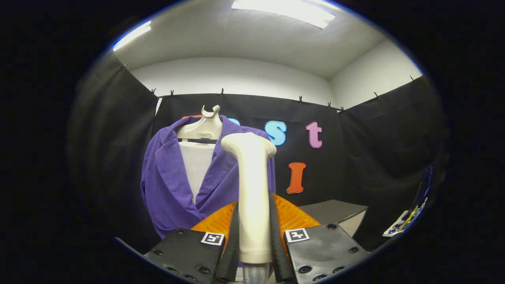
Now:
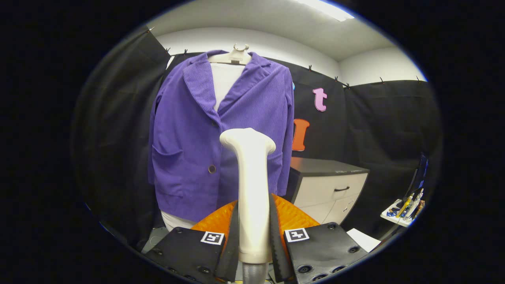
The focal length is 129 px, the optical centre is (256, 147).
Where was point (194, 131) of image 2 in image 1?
[181, 220]
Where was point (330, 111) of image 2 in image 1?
[327, 145]
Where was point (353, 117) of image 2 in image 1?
[352, 145]
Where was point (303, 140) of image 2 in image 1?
[300, 182]
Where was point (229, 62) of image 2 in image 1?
[199, 139]
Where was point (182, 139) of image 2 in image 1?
[174, 224]
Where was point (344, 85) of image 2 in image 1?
[338, 110]
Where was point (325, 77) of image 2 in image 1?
[317, 106]
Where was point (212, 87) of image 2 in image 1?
[186, 180]
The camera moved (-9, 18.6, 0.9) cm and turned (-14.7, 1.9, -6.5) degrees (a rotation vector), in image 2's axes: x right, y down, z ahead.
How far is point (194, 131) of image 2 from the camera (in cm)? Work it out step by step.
Match in image 1: (181, 220)
Lens distortion: too large to triangulate
Depth ≈ 30.0 cm
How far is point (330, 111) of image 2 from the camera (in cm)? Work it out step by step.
Match in image 1: (327, 145)
Lens distortion: too large to triangulate
Depth ≈ 113.7 cm
